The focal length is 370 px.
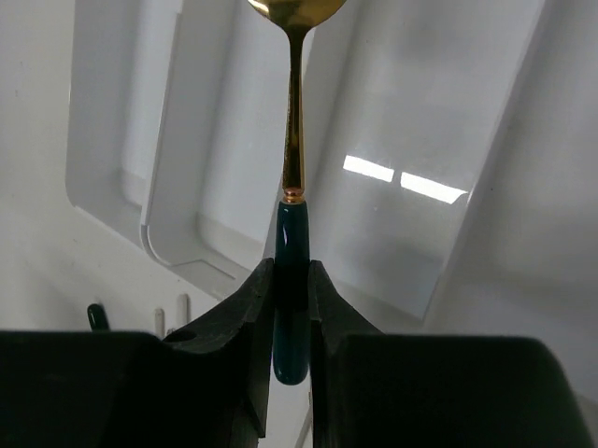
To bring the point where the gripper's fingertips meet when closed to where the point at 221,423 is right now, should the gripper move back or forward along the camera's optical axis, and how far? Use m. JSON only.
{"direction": "back", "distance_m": 0.086}

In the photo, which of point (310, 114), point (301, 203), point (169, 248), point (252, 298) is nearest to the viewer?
point (252, 298)

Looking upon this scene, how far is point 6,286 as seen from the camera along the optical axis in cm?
46.7

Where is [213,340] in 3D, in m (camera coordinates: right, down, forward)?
(-0.018, 0.023, 0.071)

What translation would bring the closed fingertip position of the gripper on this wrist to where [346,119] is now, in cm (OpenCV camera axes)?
(2.5, -7.0, 3.2)

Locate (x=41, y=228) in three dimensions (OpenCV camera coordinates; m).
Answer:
(-0.288, 0.007, 0.393)

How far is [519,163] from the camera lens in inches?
5.70

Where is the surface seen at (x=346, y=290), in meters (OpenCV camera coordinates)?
(0.020, 0.036, 0.193)

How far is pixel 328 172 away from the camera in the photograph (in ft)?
0.62

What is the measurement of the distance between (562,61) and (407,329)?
128 mm

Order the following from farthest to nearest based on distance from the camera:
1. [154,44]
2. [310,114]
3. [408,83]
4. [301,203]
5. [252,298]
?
1. [154,44]
2. [310,114]
3. [408,83]
4. [301,203]
5. [252,298]

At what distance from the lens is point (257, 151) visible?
214mm

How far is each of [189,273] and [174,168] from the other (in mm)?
63

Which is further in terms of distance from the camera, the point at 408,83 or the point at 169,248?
the point at 169,248

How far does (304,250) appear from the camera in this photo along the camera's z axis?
0.434 ft

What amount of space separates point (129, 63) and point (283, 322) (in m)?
0.24

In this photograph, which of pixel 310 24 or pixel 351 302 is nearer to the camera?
pixel 310 24

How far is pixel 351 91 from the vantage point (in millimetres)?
178

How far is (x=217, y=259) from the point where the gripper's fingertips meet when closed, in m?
0.10

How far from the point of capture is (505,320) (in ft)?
0.51

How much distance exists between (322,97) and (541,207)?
11.0 cm

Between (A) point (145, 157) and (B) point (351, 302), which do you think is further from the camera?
(A) point (145, 157)

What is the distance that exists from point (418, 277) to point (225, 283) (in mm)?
105

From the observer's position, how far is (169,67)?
19.2 centimetres

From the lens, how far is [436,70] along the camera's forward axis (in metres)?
0.16

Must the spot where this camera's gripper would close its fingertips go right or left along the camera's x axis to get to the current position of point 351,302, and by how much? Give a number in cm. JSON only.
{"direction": "right", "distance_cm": 2.9}

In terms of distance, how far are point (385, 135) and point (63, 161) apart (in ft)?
1.07
